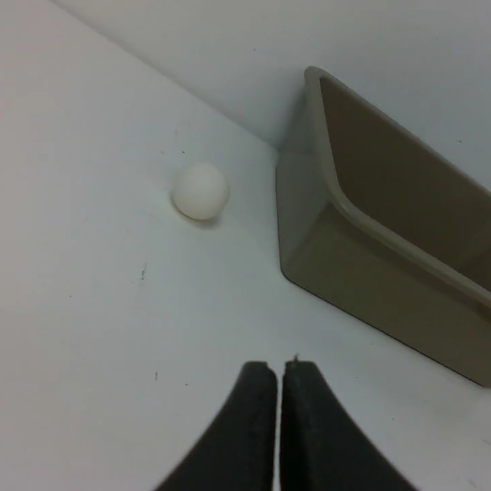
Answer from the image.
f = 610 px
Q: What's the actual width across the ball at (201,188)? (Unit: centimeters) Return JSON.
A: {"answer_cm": 3.8}
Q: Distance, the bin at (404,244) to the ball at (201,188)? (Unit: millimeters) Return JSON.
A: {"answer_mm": 142}
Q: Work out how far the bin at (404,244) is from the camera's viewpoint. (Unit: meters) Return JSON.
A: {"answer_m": 0.404}
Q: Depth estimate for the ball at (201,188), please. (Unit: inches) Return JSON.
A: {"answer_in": 16.6}
